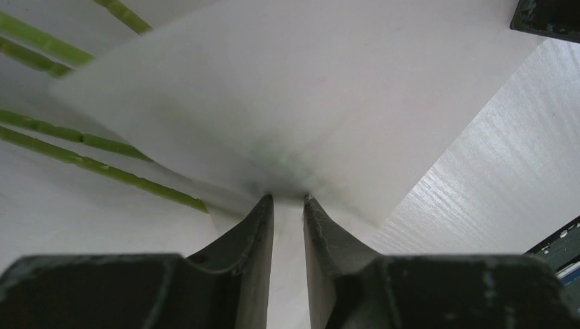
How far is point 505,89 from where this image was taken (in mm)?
140

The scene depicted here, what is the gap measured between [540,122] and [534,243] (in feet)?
0.354

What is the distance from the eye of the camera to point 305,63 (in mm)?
117

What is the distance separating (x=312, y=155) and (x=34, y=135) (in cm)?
11.2

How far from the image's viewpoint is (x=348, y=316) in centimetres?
5.0

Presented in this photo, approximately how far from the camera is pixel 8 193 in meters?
0.122

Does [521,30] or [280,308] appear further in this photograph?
[280,308]

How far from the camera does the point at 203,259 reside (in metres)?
0.073

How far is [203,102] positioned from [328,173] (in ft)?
0.220

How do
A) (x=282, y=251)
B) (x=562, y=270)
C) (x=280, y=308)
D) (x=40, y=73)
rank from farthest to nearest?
(x=562, y=270), (x=280, y=308), (x=282, y=251), (x=40, y=73)

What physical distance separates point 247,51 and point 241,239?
2.71 inches

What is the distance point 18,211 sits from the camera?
0.126 metres

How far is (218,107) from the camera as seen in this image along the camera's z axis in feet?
0.396

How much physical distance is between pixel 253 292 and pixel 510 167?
0.555ft

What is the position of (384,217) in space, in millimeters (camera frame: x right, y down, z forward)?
(55, 31, 170)

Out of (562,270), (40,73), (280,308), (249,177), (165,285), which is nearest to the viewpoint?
(165,285)

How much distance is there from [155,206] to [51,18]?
0.265ft

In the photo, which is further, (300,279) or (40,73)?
(300,279)

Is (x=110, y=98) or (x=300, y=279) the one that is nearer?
(x=110, y=98)

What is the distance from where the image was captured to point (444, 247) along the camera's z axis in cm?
19.5

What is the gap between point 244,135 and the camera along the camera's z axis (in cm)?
12.9

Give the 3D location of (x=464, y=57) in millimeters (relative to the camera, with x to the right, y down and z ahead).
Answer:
(76, -46, 127)

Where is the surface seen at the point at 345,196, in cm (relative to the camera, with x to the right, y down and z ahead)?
(2.9, 1.7, 15.6)
